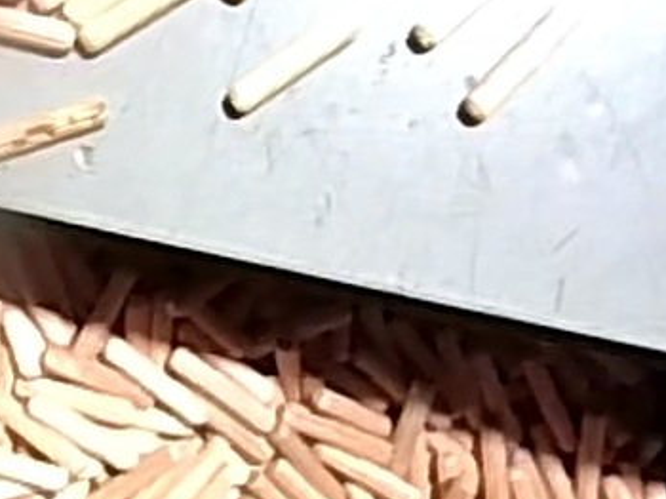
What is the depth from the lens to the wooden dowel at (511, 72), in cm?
26.8
